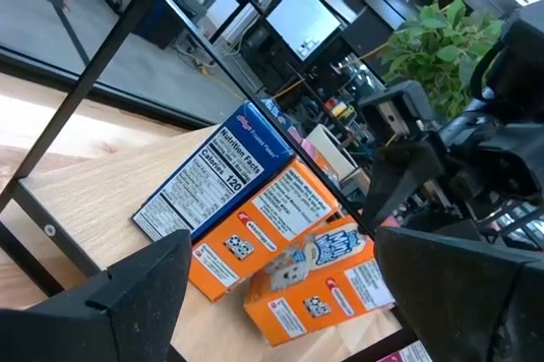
the blue box at pixel <241, 157> distance from fingertips ... 3.5 inches
the orange box at pixel <293, 204> distance from fingertips ... 3.4 inches
